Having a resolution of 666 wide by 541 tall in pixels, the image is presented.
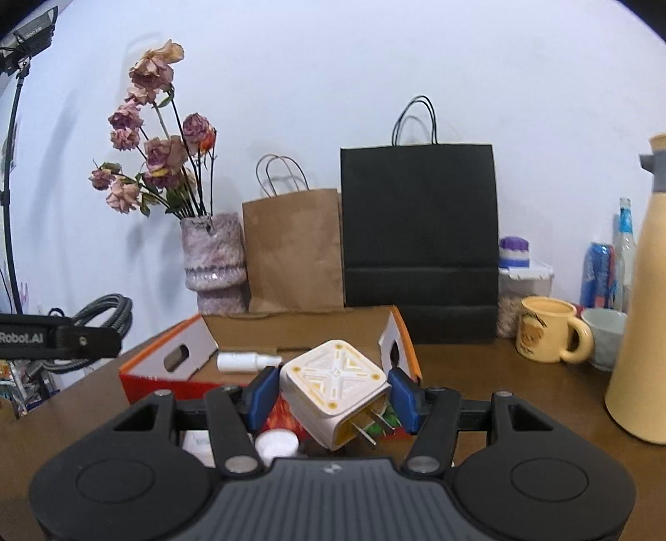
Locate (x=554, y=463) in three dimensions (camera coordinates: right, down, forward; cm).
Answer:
(4.7, 3.5, 4.7)

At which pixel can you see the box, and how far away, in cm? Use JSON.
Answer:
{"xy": [167, 357], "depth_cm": 39.1}

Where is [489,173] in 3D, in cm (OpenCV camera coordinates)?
(23.9, -19.5, 40.6)

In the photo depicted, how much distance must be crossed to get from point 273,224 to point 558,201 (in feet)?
1.901

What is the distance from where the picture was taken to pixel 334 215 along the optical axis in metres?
0.547

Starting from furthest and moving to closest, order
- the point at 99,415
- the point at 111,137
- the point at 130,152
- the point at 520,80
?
1. the point at 130,152
2. the point at 111,137
3. the point at 520,80
4. the point at 99,415

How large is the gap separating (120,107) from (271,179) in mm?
356

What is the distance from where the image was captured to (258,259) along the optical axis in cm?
60.2

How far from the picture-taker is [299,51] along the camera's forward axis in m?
0.509

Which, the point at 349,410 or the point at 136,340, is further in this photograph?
the point at 136,340

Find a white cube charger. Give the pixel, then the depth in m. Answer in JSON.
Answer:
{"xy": [333, 383], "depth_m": 0.127}

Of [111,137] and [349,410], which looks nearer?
[349,410]

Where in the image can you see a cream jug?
[640, 313]

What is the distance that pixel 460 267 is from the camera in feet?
1.495

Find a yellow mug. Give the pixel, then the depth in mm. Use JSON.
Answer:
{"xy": [544, 333], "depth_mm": 369}

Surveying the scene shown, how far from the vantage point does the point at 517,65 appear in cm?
41.5

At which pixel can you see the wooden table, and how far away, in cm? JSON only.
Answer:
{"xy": [500, 375], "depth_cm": 36.8}

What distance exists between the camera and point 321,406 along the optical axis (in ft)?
0.379

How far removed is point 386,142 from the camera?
53.4cm

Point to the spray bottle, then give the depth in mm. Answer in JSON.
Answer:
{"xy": [245, 361], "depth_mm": 420}

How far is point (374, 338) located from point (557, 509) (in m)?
0.451

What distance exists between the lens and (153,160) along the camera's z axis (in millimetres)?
426

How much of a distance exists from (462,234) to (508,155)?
0.757 ft
